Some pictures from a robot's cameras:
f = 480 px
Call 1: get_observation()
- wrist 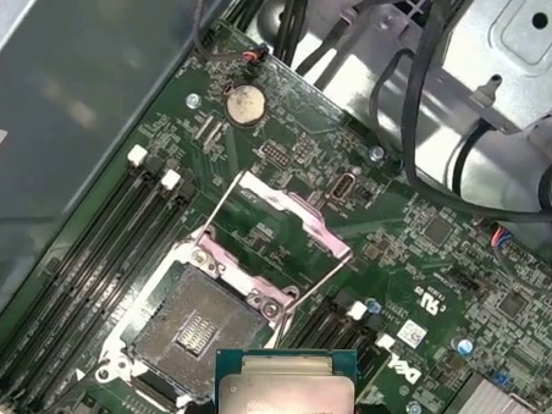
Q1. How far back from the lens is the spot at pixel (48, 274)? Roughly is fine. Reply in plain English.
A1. By my estimate, the spot at pixel (48, 274) is 251 millimeters from the camera.

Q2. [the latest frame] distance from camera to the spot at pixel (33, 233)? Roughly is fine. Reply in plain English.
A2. The z-distance from the camera to the spot at pixel (33, 233) is 227 millimeters.

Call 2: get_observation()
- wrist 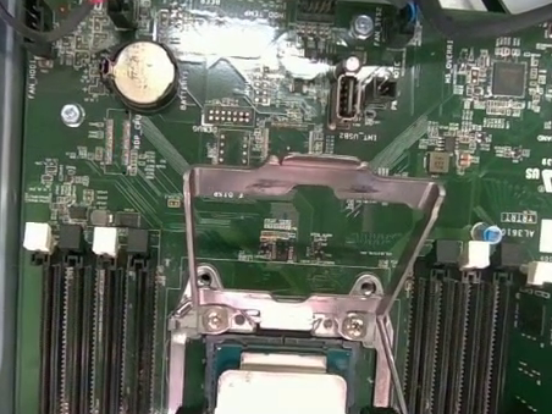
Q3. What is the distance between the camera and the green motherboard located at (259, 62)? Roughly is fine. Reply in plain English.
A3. The green motherboard located at (259, 62) lies at roughly 166 millimeters from the camera.

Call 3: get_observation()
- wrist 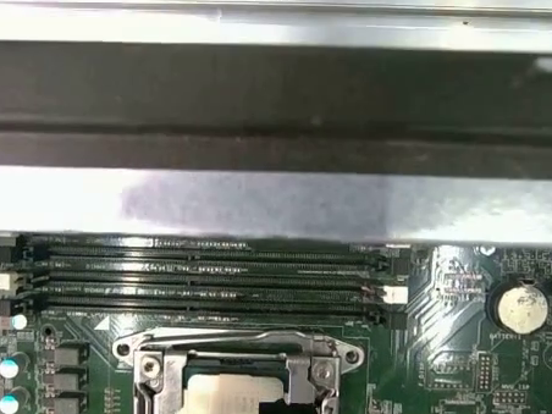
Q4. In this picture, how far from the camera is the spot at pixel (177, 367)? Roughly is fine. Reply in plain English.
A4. The estimated depth of the spot at pixel (177, 367) from the camera is 190 millimeters.

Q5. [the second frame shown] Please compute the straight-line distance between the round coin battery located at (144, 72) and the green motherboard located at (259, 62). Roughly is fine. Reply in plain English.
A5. The 3D distance between the round coin battery located at (144, 72) and the green motherboard located at (259, 62) comes to 38 millimeters.

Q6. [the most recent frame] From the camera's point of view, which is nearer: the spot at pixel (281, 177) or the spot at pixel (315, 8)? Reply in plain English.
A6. Between the spot at pixel (281, 177) and the spot at pixel (315, 8), the one that comes first in depth is the spot at pixel (281, 177).

